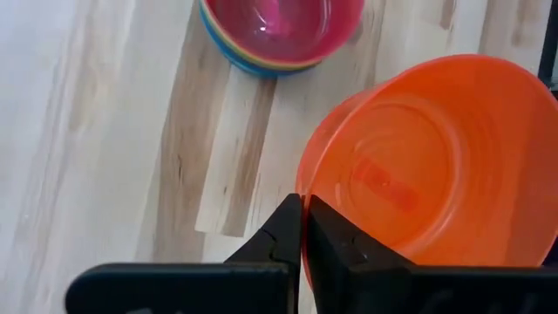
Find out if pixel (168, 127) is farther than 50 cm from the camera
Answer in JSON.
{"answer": false}
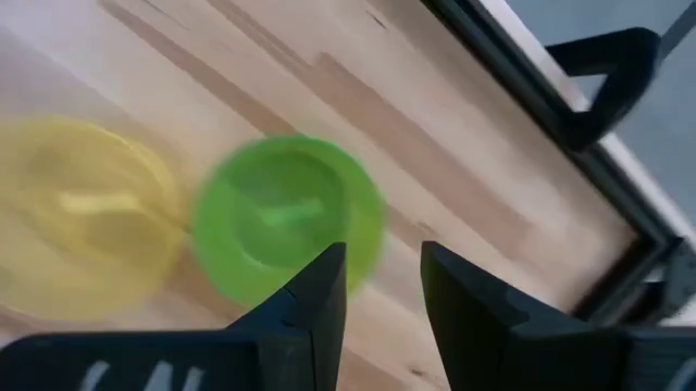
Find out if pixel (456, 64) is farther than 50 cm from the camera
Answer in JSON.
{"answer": false}
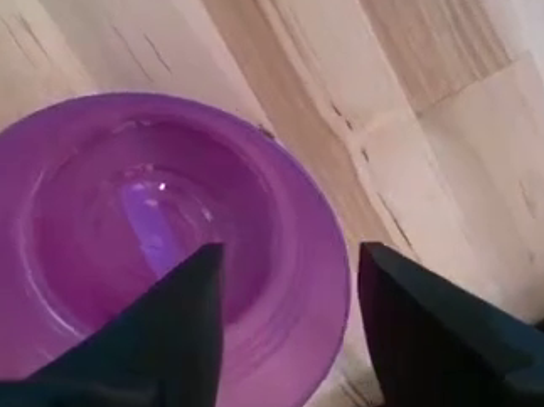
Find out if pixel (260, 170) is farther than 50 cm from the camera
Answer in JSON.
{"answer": false}
